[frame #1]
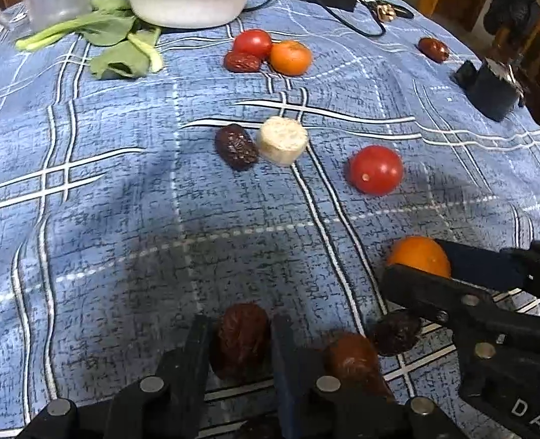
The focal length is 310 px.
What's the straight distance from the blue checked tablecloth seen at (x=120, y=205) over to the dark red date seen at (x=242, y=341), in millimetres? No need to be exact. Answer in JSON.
{"estimate_mm": 87}
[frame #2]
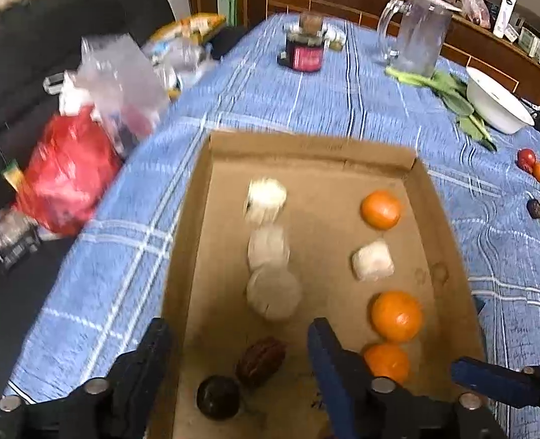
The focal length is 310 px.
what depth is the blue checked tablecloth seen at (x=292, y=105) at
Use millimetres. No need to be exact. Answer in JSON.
{"estimate_mm": 361}
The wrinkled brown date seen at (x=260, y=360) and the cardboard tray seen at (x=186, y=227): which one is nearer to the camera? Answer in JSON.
{"estimate": "wrinkled brown date"}
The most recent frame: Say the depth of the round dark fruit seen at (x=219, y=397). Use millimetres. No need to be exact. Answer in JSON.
{"estimate_mm": 148}
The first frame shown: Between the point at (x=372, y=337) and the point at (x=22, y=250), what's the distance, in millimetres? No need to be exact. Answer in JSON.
{"estimate_mm": 165}
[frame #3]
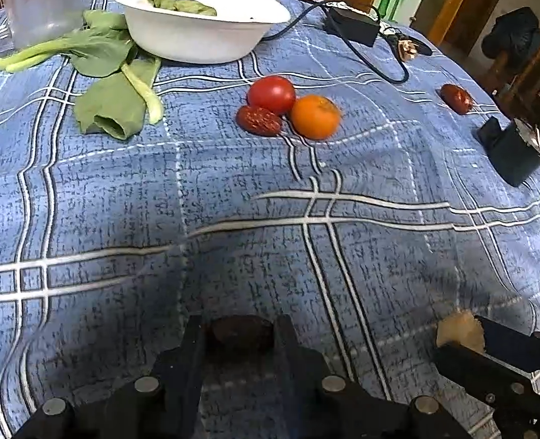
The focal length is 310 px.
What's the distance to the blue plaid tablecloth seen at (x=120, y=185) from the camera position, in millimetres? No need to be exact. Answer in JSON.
{"estimate_mm": 149}
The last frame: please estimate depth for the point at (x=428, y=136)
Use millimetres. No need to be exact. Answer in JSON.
{"estimate_mm": 213}
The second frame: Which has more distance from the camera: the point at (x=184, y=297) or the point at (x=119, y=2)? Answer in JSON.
{"estimate": "point at (x=119, y=2)"}
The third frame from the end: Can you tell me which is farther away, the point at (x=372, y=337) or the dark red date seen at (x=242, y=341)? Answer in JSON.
{"estimate": "point at (x=372, y=337)"}
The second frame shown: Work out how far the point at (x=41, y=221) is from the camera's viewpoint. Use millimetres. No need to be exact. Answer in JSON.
{"estimate_mm": 518}
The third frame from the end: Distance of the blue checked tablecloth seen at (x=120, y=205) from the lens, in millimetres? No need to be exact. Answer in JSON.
{"estimate_mm": 138}
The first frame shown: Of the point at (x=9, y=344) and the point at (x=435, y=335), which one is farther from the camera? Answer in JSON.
{"estimate": "point at (x=435, y=335)"}
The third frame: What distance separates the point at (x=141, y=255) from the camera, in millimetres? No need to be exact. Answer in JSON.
{"estimate_mm": 131}
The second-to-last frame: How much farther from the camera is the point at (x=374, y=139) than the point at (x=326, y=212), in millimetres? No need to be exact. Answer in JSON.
{"estimate_mm": 77}
